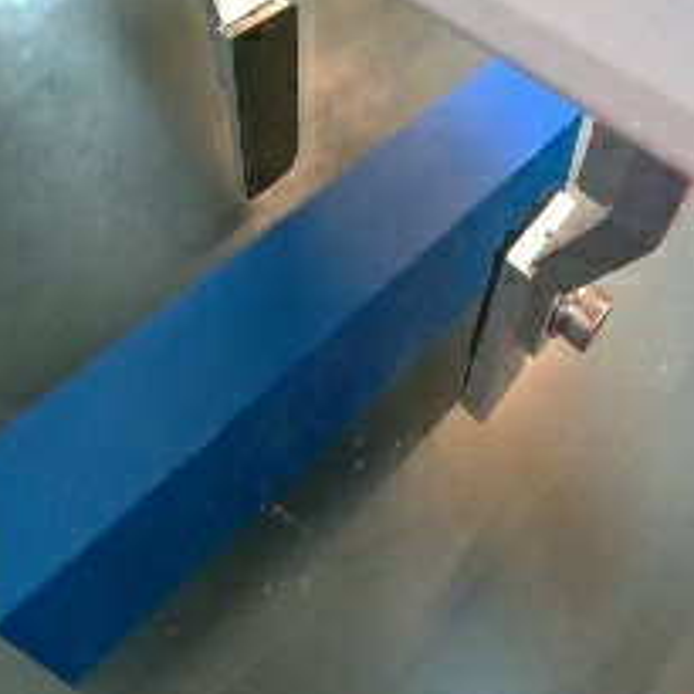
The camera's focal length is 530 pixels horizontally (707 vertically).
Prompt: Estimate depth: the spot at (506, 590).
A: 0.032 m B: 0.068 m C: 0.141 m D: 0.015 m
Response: C: 0.141 m

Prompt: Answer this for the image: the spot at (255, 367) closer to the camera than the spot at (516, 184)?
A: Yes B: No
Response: A: Yes

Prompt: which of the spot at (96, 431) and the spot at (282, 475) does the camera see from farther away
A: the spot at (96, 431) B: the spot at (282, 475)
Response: B: the spot at (282, 475)

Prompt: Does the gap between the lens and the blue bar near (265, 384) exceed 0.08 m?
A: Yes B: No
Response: A: Yes

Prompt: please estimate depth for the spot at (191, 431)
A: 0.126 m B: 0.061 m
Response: A: 0.126 m

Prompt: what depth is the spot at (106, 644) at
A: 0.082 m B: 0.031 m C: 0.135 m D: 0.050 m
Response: C: 0.135 m

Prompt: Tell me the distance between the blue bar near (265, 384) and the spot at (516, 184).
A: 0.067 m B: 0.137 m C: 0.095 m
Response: C: 0.095 m

